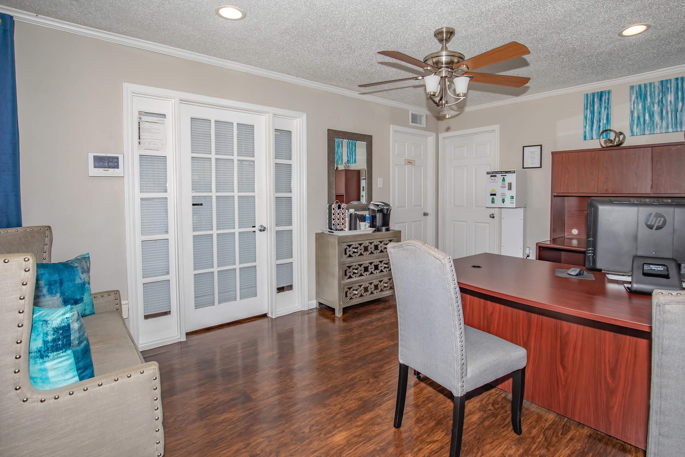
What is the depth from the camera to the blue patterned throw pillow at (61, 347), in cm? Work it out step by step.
Edges: (62, 307), (62, 386)
Real size parallel to the image plane ≈ 27.0 cm
Size in pixels = 386 - 307 = 79 px
Focal length ≈ 360 px
Depth = focal length · real size / size in pixels = 360 · 27.0 / 79 = 123.0 cm
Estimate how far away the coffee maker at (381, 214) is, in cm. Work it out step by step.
Edges: (379, 201), (379, 231)
Real size parallel to the image plane ≈ 35.1 cm
Size in pixels = 231 - 201 = 30 px
Depth = focal length · real size / size in pixels = 360 · 35.1 / 30 = 421.2 cm
